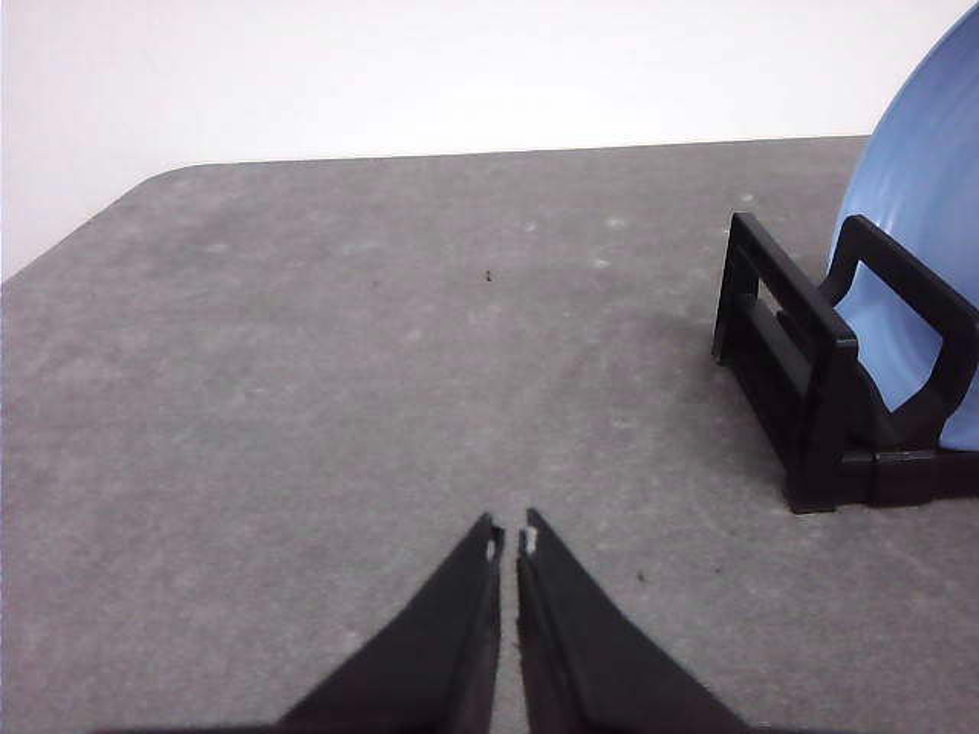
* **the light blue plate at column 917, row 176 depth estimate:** 346 mm.
